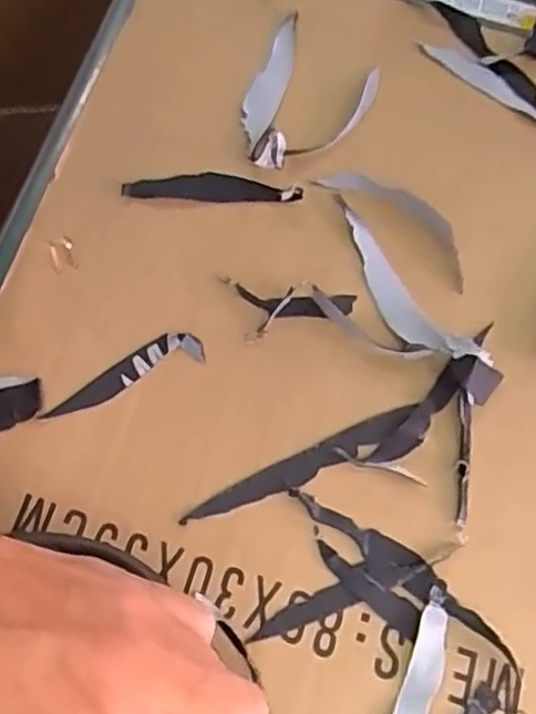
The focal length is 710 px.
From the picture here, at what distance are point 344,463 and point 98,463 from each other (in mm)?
99

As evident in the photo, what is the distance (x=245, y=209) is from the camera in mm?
325

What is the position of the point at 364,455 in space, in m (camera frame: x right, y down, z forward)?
(0.039, 0.040, 0.295)

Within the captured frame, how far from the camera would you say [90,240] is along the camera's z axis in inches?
12.11

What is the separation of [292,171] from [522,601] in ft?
0.668

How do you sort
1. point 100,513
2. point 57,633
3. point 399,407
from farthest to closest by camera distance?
point 399,407
point 100,513
point 57,633

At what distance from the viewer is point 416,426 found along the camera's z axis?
0.299 m

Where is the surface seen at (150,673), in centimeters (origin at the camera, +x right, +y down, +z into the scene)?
(-3.2, 8.5, 19.0)

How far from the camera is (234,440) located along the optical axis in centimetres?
28.8

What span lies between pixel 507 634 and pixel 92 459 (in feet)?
0.560

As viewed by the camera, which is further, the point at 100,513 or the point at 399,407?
the point at 399,407

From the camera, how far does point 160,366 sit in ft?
0.963

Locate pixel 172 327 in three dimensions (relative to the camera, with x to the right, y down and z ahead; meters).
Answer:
(-0.041, -0.013, 0.299)

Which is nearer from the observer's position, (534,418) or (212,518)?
(212,518)

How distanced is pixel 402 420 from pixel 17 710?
0.185m

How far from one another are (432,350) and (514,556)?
8.6cm

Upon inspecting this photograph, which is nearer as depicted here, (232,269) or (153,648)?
(153,648)

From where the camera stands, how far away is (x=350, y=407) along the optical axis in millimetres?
298

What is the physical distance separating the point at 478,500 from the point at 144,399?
140mm

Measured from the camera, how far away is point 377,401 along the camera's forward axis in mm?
301

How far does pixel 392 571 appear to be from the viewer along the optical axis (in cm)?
28.1

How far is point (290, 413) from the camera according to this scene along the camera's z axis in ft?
0.966

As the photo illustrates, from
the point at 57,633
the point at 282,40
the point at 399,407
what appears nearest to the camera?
the point at 57,633
